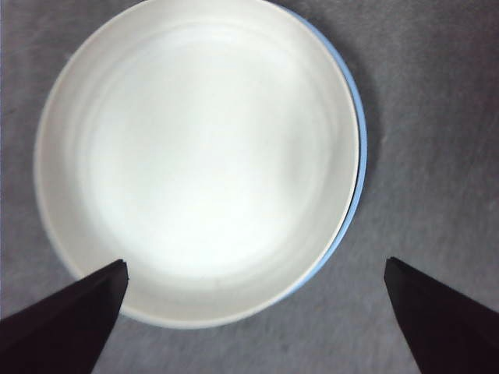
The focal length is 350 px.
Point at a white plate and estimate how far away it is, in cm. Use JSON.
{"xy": [199, 160], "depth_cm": 24.8}
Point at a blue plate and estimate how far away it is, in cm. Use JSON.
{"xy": [363, 157], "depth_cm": 20.1}
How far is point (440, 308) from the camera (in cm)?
9.0
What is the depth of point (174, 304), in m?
0.23
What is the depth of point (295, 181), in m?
0.23
